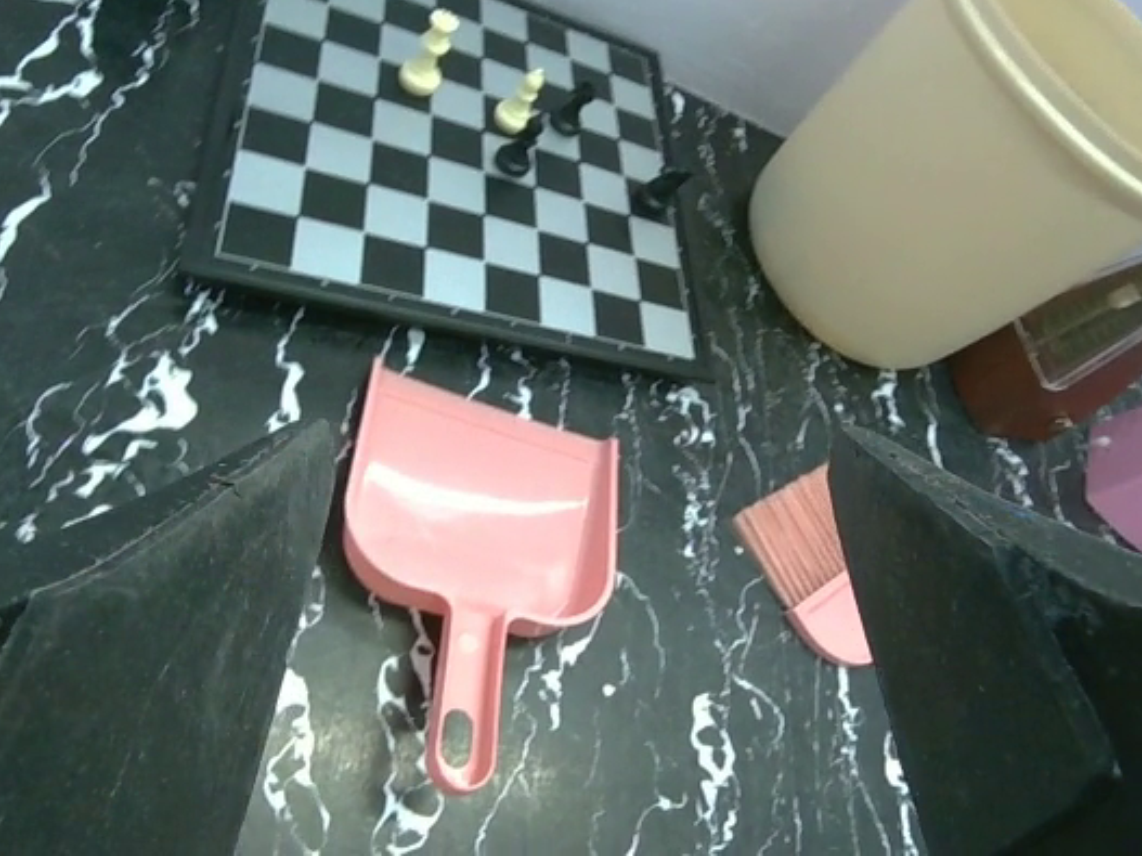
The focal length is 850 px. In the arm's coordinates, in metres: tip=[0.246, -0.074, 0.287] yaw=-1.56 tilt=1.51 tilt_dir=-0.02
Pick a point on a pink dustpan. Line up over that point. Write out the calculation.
Pink dustpan: pixel (479, 508)
Spot straight below the gripper: (261, 733)
Offset right in the image ≈ 0.084 m
Offset up in the image ≈ 0.115 m
Image right, in the arm's axes = (cos(yaw), sin(yaw)) = (cos(-1.56), sin(-1.56)) = (0.011, -1.000)
Image up, in the arm's axes = (-sin(yaw), cos(yaw)) = (1.000, 0.011)
Move = offset right * image right + offset up * image up = 0.084 * (0.011, -1.000) + 0.115 * (1.000, 0.011) = (0.116, -0.083) m
Target = tip + move = (0.246, -0.074) + (0.116, -0.083) = (0.362, -0.157) m
Length of the move = sqrt(0.116^2 + (-0.083)^2) = 0.143 m
Lined up already (within 0.02 m)? 0.143 >= 0.02, so no
